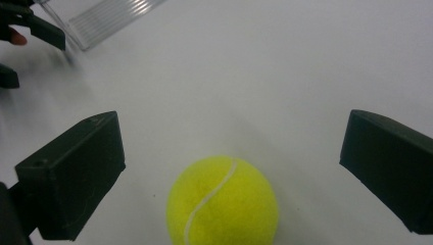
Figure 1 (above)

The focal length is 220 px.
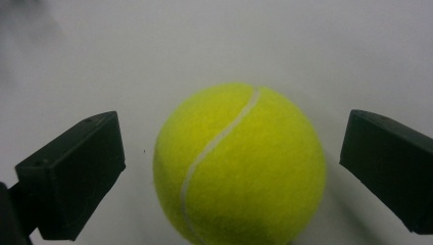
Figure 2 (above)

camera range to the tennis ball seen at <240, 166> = 6.1 centimetres
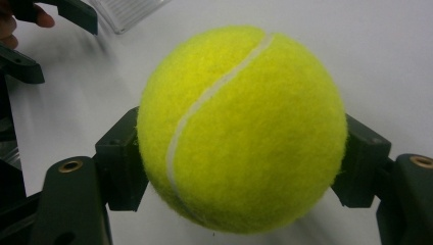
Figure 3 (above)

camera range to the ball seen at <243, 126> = 4.8 centimetres
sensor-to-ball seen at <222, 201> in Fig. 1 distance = 10.8 centimetres
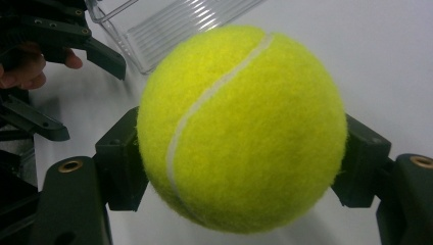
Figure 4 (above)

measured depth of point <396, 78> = 16.6 centimetres
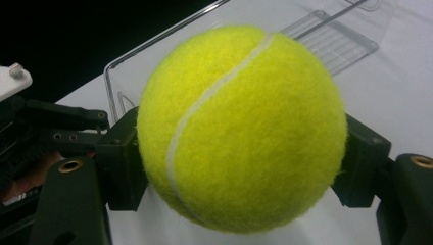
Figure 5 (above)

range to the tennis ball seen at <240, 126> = 4.7 centimetres
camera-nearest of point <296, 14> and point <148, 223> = point <148, 223>
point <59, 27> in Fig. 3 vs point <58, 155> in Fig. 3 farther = point <59, 27> in Fig. 3
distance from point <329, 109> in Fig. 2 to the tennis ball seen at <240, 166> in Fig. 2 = 8.8 centimetres
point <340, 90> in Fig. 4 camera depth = 17.5 centimetres
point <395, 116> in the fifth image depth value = 18.7 centimetres
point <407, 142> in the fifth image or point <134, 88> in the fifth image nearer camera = point <407, 142> in the fifth image
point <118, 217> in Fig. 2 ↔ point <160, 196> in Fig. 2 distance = 7.1 centimetres
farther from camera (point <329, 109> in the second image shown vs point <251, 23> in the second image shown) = point <251, 23> in the second image shown
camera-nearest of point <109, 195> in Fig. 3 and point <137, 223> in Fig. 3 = point <109, 195> in Fig. 3
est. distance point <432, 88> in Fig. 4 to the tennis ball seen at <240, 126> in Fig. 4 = 18.4 centimetres
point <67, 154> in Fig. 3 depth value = 19.4 centimetres
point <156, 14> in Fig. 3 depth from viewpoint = 25.7 centimetres
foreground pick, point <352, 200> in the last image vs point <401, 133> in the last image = point <352, 200> in the last image
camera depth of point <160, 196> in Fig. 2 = 7.7 centimetres
